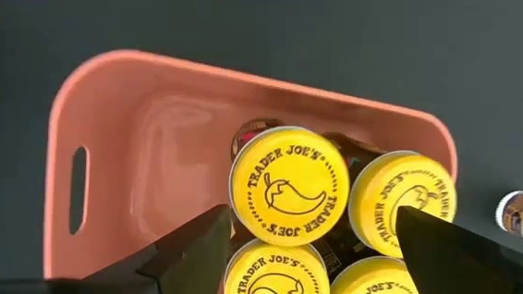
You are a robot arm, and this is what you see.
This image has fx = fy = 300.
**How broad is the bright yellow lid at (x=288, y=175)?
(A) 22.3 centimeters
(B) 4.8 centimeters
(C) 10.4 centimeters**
(B) 4.8 centimeters

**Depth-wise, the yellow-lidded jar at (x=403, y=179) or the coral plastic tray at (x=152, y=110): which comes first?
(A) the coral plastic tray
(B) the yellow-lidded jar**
(B) the yellow-lidded jar

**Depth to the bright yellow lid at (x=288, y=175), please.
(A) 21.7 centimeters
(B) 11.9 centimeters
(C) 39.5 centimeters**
(B) 11.9 centimeters

